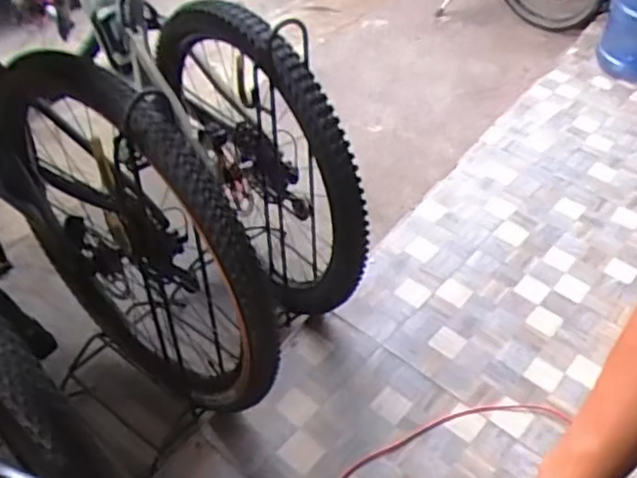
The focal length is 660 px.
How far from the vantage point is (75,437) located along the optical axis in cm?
79.1

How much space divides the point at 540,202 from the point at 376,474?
93.3cm

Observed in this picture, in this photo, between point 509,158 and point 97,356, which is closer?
point 97,356

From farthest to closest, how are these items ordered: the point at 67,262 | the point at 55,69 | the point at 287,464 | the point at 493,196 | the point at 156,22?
the point at 493,196 → the point at 156,22 → the point at 67,262 → the point at 287,464 → the point at 55,69

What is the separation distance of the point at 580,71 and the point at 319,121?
154.4cm

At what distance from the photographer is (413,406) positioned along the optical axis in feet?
4.376

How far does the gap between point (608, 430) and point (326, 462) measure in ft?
2.772

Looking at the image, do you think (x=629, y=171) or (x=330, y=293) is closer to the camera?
(x=330, y=293)

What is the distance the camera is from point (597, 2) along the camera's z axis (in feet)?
8.509

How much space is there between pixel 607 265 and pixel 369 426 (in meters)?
0.747

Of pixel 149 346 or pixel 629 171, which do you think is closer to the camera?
pixel 149 346

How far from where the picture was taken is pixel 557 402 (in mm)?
1341

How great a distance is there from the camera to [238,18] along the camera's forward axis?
3.867 feet

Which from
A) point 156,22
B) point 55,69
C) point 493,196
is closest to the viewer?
point 55,69

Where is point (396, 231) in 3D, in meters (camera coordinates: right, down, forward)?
(0.197, -0.018, 1.671)

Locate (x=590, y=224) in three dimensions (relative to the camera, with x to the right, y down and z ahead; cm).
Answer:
(71.8, -3.8, 174.3)

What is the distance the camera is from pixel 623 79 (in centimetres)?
223.8

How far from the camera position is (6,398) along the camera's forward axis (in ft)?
2.506

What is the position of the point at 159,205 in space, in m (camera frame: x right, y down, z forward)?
(-0.306, -0.064, 1.269)

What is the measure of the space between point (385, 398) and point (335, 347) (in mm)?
159

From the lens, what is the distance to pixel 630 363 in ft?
1.497

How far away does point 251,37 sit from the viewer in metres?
1.149

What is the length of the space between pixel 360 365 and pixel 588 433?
0.942 meters
